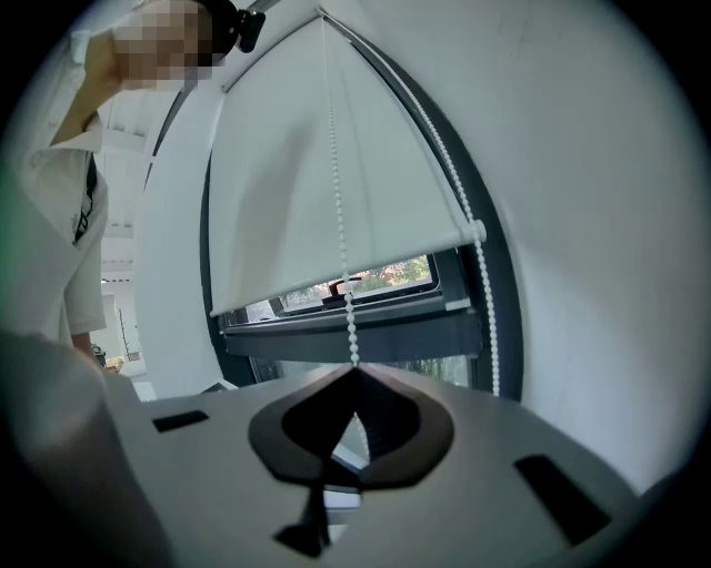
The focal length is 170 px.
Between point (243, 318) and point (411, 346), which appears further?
point (243, 318)

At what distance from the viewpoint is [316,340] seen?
1.004ft

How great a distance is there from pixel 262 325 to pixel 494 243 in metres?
0.455

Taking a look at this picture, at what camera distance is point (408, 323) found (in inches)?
9.34

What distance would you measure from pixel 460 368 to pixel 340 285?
16.12 inches

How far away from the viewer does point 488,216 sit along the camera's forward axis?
0.148 metres

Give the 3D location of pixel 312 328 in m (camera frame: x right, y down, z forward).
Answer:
(-0.080, 0.092, 0.301)

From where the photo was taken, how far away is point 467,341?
0.665ft

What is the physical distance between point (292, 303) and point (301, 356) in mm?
377

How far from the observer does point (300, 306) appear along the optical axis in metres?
0.642

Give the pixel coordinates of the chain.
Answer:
(340, 223)

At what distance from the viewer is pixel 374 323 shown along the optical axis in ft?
0.834

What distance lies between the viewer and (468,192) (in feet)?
0.511

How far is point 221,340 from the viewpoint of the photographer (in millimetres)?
477

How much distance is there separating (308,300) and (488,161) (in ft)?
2.062

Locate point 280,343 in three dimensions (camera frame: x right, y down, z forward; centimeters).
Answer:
(-17.1, 14.5, 35.0)

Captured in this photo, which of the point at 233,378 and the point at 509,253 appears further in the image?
the point at 233,378

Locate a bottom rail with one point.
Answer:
(391,256)

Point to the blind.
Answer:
(323, 168)

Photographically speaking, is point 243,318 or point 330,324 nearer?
point 330,324
